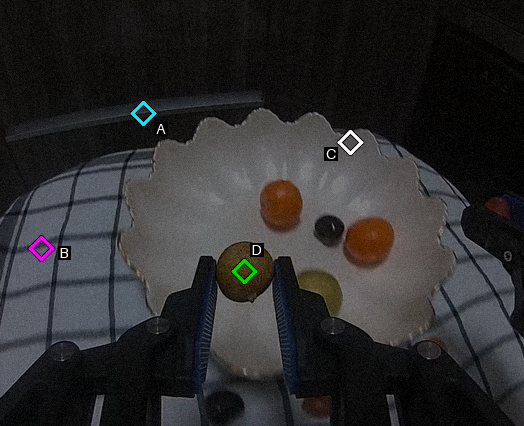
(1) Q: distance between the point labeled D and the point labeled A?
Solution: 22.4 in
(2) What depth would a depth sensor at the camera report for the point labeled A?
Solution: 23.1 in
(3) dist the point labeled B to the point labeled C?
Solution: 13.9 in
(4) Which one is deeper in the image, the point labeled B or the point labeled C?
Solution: the point labeled C
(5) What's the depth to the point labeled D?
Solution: 4.5 in
